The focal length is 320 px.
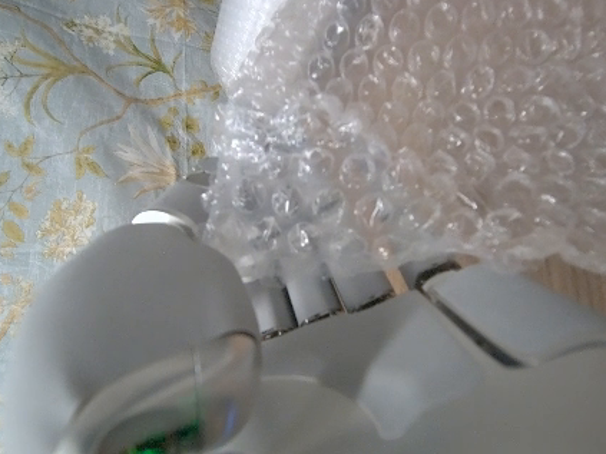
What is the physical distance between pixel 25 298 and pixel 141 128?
11.55 inches

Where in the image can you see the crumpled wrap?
(463,132)

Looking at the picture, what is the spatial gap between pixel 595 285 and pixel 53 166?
61.0 cm

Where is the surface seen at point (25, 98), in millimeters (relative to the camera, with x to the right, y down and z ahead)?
(-421, -179, 462)

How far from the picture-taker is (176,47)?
0.610 meters

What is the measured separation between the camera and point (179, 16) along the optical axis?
62.7cm

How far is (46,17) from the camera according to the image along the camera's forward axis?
514 mm

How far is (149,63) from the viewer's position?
0.583 m

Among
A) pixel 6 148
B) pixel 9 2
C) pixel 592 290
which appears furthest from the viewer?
pixel 9 2

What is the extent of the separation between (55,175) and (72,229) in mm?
82

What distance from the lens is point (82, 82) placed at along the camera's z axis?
1.663 ft

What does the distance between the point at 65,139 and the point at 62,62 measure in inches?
5.10

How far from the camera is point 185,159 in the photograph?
22.21 inches

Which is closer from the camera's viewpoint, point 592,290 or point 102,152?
point 592,290

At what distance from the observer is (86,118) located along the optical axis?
1.610 feet

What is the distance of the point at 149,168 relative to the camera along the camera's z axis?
0.521 m

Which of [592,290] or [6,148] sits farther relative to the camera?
[6,148]

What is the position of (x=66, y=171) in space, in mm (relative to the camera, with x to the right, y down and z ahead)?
(-356, -77, 460)
